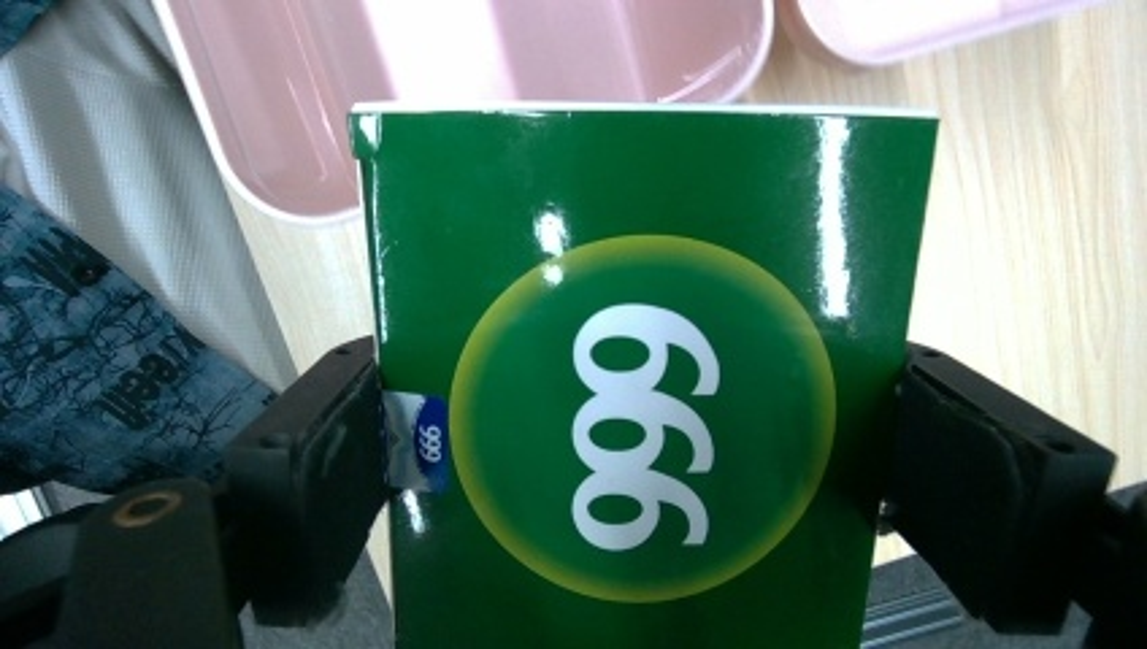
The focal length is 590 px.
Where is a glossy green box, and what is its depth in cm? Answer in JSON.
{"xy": [642, 263], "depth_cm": 7.6}
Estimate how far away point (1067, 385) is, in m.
0.34
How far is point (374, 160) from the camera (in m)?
0.07
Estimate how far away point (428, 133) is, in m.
0.07
